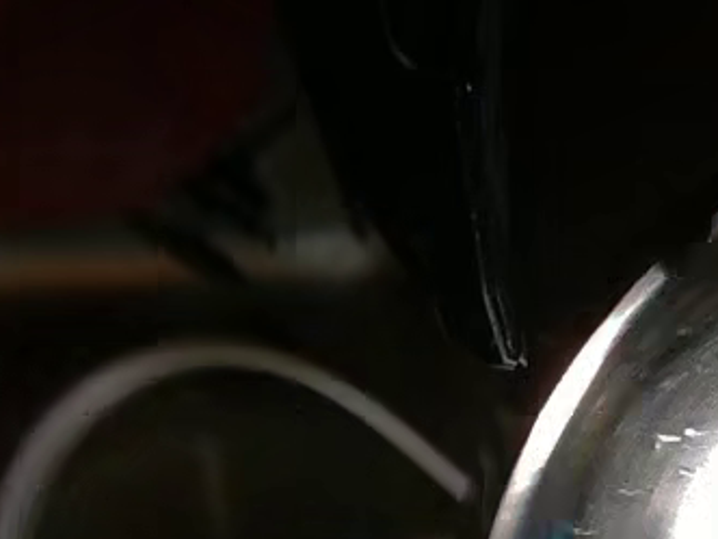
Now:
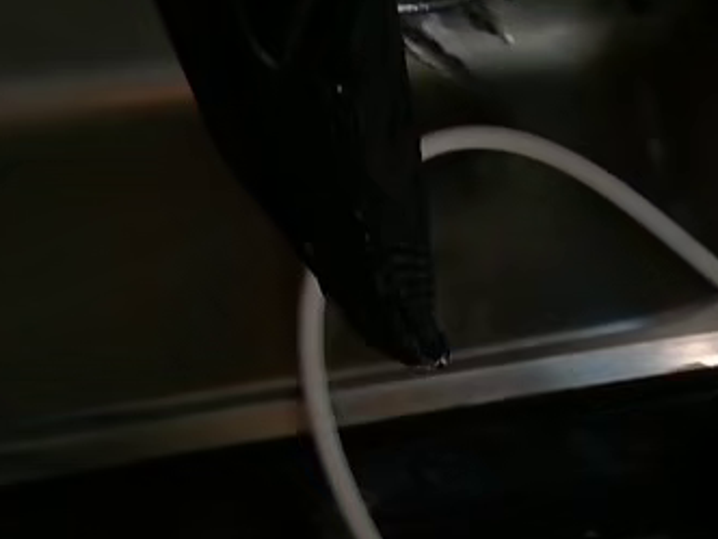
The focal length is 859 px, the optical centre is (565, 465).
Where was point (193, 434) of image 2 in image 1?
out of view
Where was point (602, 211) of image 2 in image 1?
[379, 439]
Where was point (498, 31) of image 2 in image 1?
[275, 245]
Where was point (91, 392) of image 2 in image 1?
out of view
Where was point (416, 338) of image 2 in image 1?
on the gripper
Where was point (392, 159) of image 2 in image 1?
on the gripper
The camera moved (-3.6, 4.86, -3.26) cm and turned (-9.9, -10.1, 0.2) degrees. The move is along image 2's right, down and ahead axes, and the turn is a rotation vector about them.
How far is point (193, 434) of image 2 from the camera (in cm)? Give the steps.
Same point in image 1: out of view, so can't triangulate
Estimated depth: about 41.1 cm
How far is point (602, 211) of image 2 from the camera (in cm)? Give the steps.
Same point in image 1: (379, 439)
Lens distortion: small
Corrected for the turn = (379, 439) rotated by (9.9, 10.1, -0.2) degrees = (531, 290)
Disparity in y = 290 - 211 = 79 px
Pixels from centre = 290 - 465 = -175 px
Depth = (focal length * move down - pixels from centre * move ahead) / disparity = (859 * 4.86 - (-175) * (-3.26)) / 79 = (4174.74 - 570.5) / 79 = 3604.24 / 79 = 45.6 cm
